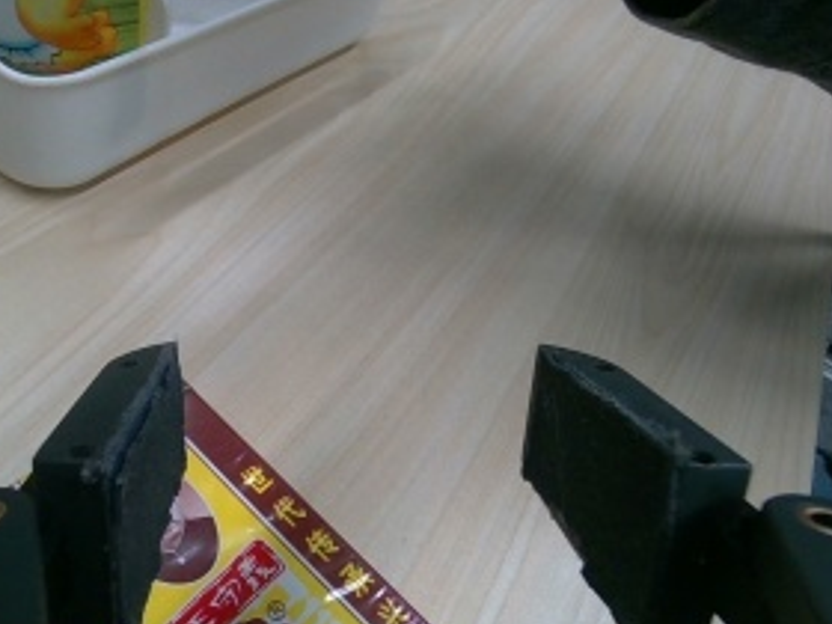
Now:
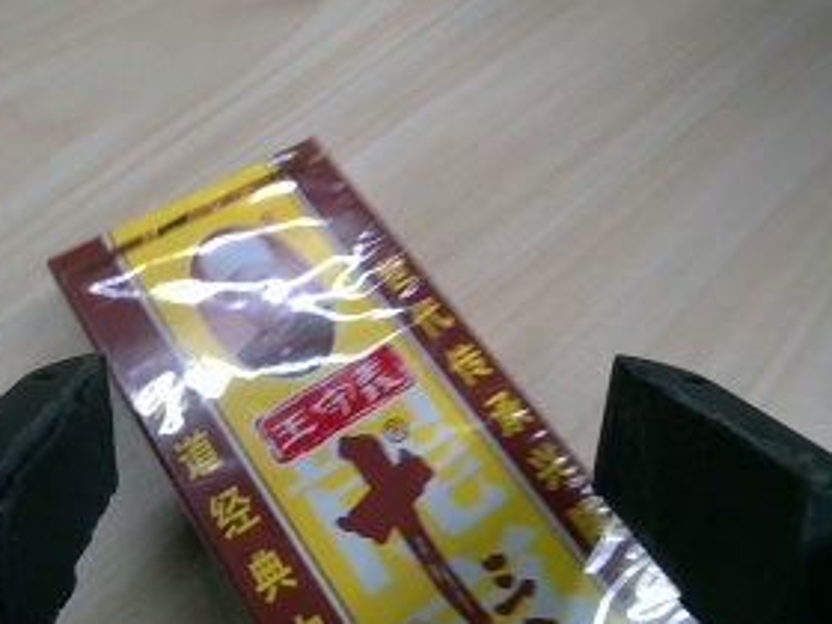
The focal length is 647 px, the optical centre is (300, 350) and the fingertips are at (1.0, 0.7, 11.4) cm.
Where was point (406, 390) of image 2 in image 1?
[279, 575]
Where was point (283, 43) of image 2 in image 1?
[137, 272]
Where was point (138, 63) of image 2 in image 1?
[11, 303]
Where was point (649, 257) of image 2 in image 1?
[441, 418]
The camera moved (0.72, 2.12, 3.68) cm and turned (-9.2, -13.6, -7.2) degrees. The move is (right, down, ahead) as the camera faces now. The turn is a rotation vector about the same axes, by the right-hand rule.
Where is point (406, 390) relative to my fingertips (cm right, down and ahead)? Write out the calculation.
Match in image 1: (279, 575)
Lens distortion: small
Without the rotation = (279, 575) rotated by (9.2, 13.6, 7.2) degrees = (411, 472)
Parallax in y = 472 - 390 = 82 px
Pixels from centre = 472 - 350 = 122 px
Depth = (focal length * move down - pixels from centre * move ahead) / parallax = (647 * 2.12 - 122 * 3.68) / 82 = (1371.64 - 448.96) / 82 = 922.68 / 82 = 11.3 cm
Right of the camera = (x - centre x) * depth / focal length = (406 - 300) * 11.3 / 647 = 1.9 cm
Down from the camera = (y - centre y) * depth / focal length = (390 - 350) * 11.3 / 647 = 0.7 cm
Offset = (right, down, depth) - fingertips = (1.9, 0.7, 11.3) - (1.0, 0.7, 11.4) = (0.9, 0.0, -0.1) cm
Between the fingers? yes
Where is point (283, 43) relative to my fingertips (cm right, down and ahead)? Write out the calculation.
Match in image 1: (137, 272)
Lens distortion: small
Without the rotation = (137, 272) rotated by (9.2, 13.6, 7.2) degrees = (309, 157)
Parallax in y = 157 - 43 = 114 px
Pixels from centre = 157 - 350 = -193 px
Depth = (focal length * move down - pixels from centre * move ahead) / parallax = (647 * 2.12 - (-193) * 3.68) / 114 = (1371.64 - (-710.24)) / 114 = 2081.88 / 114 = 18.3 cm
Right of the camera = (x - centre x) * depth / focal length = (283 - 300) * 18.3 / 647 = -0.5 cm
Down from the camera = (y - centre y) * depth / focal length = (43 - 350) * 18.3 / 647 = -8.7 cm
Offset = (right, down, depth) - fingertips = (-0.5, -8.7, 18.3) - (1.0, 0.7, 11.4) = (-1.5, -9.4, 6.9) cm
Between the fingers? no
